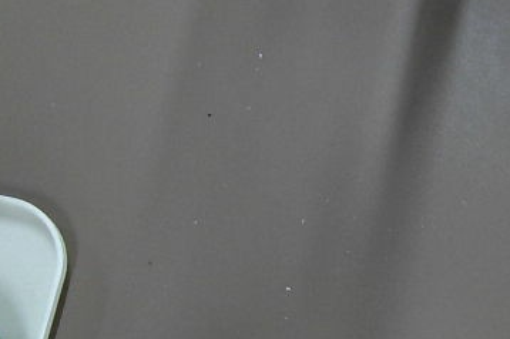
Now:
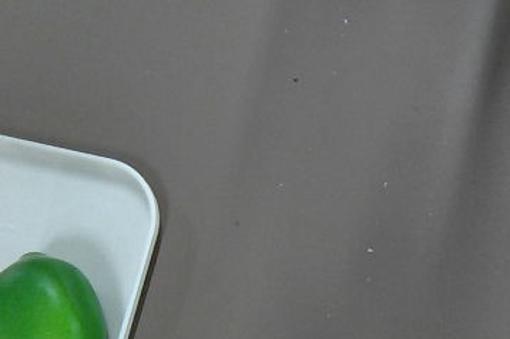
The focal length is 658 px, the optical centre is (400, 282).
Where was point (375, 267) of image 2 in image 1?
[294, 305]
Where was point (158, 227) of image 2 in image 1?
[66, 268]
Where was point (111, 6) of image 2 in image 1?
[11, 34]
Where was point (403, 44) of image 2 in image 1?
[319, 80]
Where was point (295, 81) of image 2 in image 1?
[209, 116]
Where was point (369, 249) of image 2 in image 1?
[288, 288]
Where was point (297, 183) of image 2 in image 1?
[212, 220]
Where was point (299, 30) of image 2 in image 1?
[212, 63]
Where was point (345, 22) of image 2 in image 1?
[259, 55]
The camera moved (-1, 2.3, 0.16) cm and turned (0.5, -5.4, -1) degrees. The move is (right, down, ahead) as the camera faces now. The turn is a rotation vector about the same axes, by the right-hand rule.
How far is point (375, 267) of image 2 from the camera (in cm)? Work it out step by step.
Same point in image 1: (294, 305)
Lens distortion: small
Corrected for the turn = (294, 305) rotated by (-0.5, 5.4, 1) degrees = (356, 309)
Shift in y = 309 − 267 = 42 px
Pixels from centre = 309 − 282 = 27 px
Depth = (focal length × move down − pixels from centre × move ahead) / shift = (658 × 2.3 − 27 × 0.16) / 42 = (1513.4 − 4.32) / 42 = 1509.08 / 42 = 35.9 cm
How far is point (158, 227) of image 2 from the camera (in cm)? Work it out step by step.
Same point in image 1: (66, 268)
Lens distortion: small
Corrected for the turn = (66, 268) rotated by (-0.5, 5.4, 1) degrees = (141, 269)
Shift in y = 269 − 227 = 42 px
Pixels from centre = 269 − 282 = -13 px
Depth = (focal length × move down − pixels from centre × move ahead) / shift = (658 × 2.3 − (-13) × 0.16) / 42 = (1513.4 − (-2.08)) / 42 = 1515.48 / 42 = 36.1 cm
